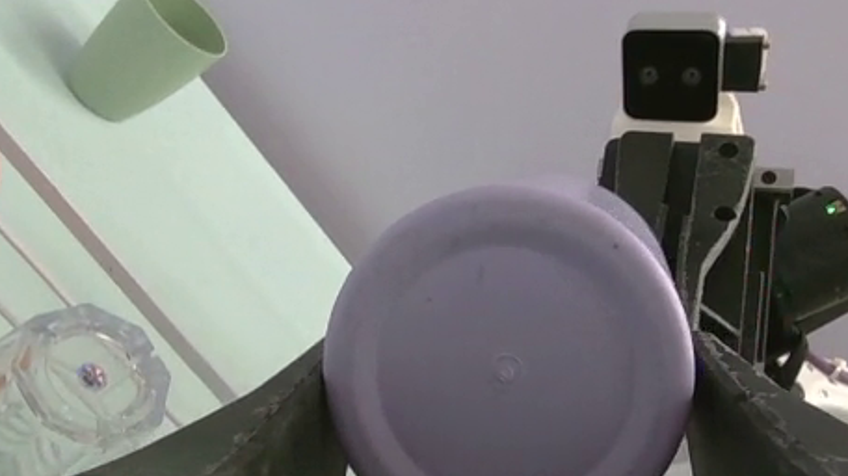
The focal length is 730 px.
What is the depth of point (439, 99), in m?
0.776
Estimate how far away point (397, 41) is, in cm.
76.0
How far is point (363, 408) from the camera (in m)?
0.118
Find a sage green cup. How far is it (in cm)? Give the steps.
Position in the image: (157, 41)
Edge pixels: (89, 109), (197, 1)
Span in the image = sqrt((197 - 89)^2 + (109 - 1)^2) = 153 px
Physical span: about 12.1 cm
Distance from the camera = focal length * physical span / span in the image = 730 * 12.1 / 153 = 57.7 cm
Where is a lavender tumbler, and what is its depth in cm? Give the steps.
Position in the image: (508, 344)
Edge pixels: (337, 429), (683, 313)
Span in the image = sqrt((683 - 337)^2 + (429 - 313)^2) = 365 px
Physical span: about 5.9 cm
Distance from the camera = focal length * physical span / span in the image = 730 * 5.9 / 365 = 11.8 cm
